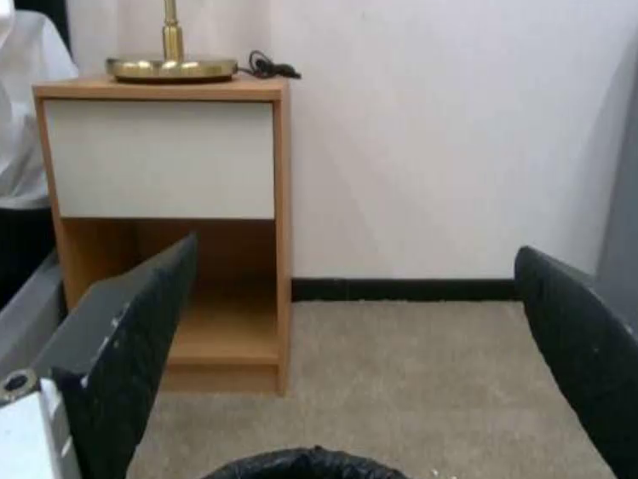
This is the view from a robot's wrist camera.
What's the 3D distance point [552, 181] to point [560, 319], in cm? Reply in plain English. The vector from point [552, 181] to point [560, 319] has a length of 107.8 cm.
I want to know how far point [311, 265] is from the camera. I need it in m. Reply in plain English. Point [311, 265] has a depth from the camera of 1.088 m.
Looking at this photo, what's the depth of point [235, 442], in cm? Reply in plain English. The estimated depth of point [235, 442] from the camera is 71.1 cm.
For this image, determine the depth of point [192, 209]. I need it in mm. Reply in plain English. The range from the camera to point [192, 209] is 709 mm.
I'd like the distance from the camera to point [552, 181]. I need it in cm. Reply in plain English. In camera coordinates, point [552, 181] has a depth of 104.6 cm.
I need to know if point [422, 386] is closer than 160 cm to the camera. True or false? True
